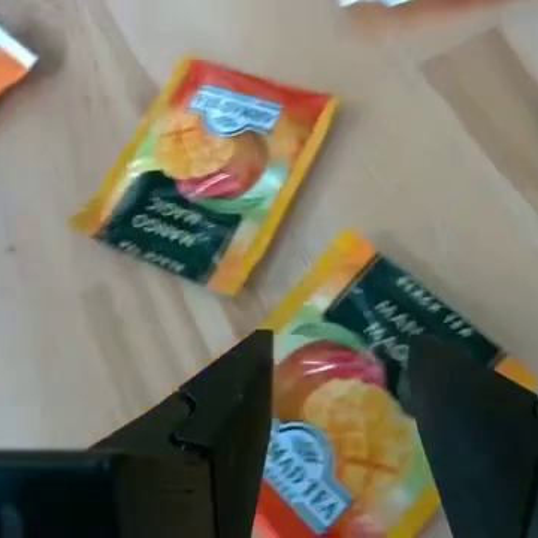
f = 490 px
Where is the mango packet at 339,404 relative to my fingertips, in my own frame (centimeters)? Count left and down and forward as positive.
=> +0.2, +2.1, +1.2
